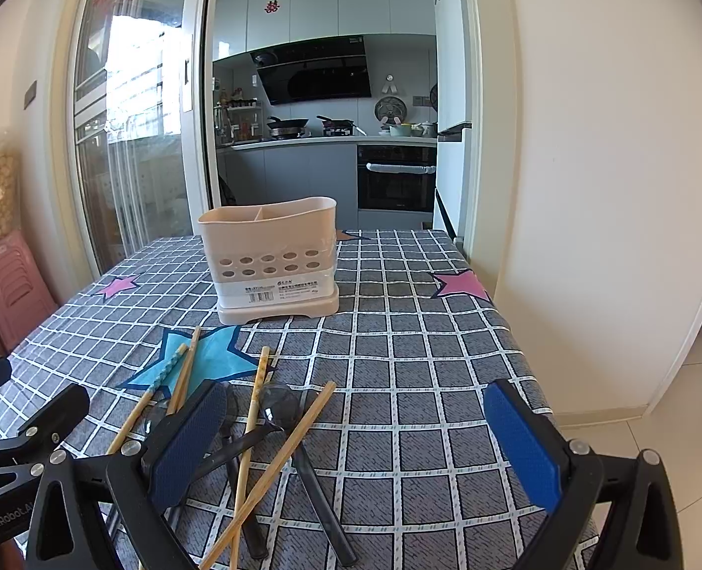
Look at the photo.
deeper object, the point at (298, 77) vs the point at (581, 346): point at (298, 77)
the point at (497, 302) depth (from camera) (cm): 60
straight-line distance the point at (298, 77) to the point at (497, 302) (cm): 240
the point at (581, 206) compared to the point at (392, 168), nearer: point at (581, 206)
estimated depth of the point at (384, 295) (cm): 41
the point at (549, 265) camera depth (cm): 51
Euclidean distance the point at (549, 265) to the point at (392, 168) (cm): 156
